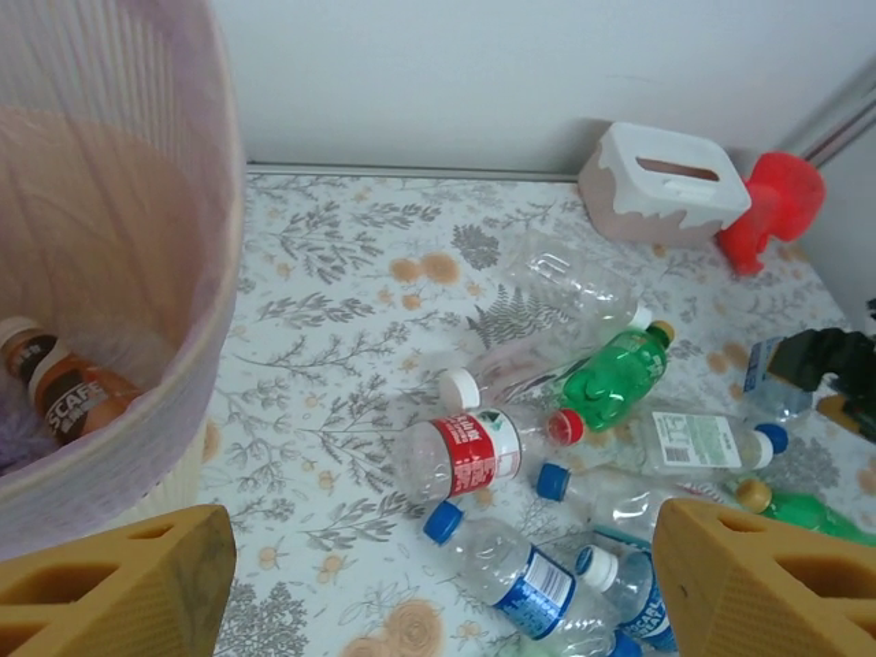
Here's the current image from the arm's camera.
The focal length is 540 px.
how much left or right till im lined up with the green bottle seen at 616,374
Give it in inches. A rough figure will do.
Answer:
right: 7 inches
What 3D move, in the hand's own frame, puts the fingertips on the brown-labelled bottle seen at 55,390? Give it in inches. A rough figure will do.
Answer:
left: 10 inches / down: 4 inches / forward: 9 inches
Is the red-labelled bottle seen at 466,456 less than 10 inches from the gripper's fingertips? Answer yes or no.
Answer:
no
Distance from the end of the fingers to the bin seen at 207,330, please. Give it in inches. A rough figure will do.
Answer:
4 inches
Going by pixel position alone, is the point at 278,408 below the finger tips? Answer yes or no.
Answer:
no
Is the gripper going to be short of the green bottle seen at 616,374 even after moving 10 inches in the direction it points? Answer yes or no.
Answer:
yes
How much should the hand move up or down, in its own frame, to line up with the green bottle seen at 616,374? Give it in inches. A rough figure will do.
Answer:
down: 7 inches
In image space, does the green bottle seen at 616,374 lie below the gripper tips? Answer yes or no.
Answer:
no
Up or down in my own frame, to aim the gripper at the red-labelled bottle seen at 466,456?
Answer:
down
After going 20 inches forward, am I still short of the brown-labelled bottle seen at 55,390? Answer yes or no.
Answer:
no
